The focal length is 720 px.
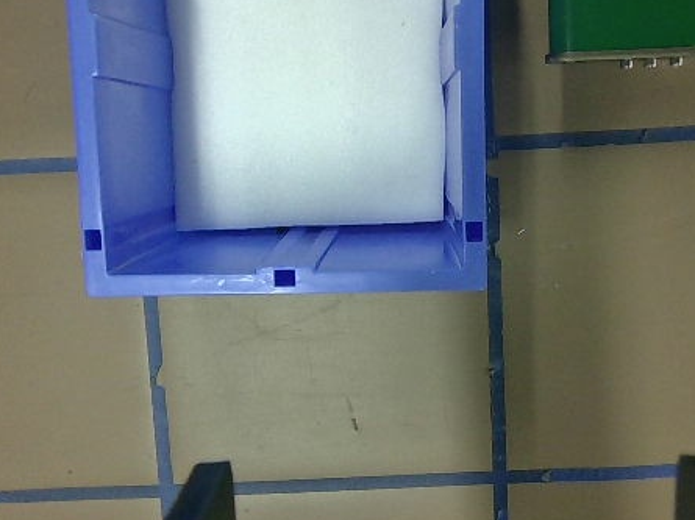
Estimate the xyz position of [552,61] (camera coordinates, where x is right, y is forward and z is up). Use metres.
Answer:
(0.121, 0.415, 0.117)

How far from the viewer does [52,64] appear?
0.495 meters

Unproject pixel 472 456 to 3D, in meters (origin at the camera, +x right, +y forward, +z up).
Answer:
(0.090, 0.521, -0.140)

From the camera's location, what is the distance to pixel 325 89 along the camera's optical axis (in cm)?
44.9

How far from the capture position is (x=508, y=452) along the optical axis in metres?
0.517

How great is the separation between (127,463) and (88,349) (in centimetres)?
8.9

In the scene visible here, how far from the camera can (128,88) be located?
1.316 feet

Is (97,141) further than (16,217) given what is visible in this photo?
No

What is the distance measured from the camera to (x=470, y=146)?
0.357m

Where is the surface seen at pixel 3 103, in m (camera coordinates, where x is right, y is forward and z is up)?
(-0.234, 0.504, 0.107)

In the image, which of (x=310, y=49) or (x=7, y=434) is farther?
(x=7, y=434)

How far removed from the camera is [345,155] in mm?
456

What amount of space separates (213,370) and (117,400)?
74mm

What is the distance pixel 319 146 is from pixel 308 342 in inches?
5.66

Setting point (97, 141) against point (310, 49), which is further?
point (310, 49)

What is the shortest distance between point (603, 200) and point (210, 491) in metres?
0.406

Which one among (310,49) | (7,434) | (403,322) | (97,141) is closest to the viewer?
(97,141)

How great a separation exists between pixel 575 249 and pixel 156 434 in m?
0.326

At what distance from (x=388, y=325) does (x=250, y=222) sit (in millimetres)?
121

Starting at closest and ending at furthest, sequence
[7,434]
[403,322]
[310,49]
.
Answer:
[310,49]
[403,322]
[7,434]

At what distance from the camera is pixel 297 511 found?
0.542 m

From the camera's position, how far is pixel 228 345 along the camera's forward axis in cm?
52.2

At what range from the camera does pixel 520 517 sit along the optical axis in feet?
1.725
